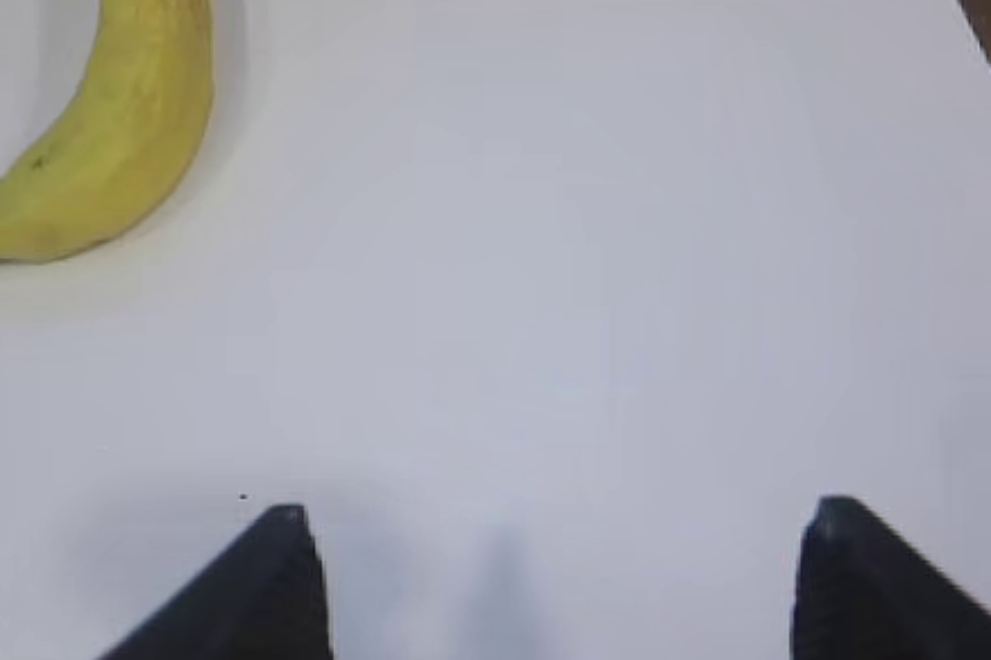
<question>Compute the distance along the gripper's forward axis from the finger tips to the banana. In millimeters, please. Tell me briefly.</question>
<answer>Looks like 238 mm.</answer>
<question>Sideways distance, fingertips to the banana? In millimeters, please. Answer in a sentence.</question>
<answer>I'd say 133 mm left.</answer>
